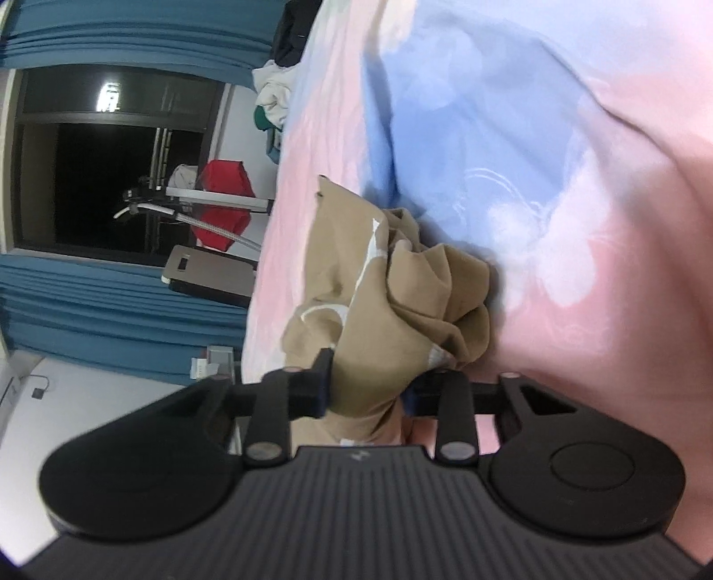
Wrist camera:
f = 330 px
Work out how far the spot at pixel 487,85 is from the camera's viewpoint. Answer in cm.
It's about 14.9 cm away.

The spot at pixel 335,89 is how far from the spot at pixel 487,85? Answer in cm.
Just about 28.3 cm.

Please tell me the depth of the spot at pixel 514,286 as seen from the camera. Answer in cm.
Approximately 13.4 cm.

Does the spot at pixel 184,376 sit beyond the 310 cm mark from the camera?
no

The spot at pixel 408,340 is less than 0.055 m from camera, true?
no

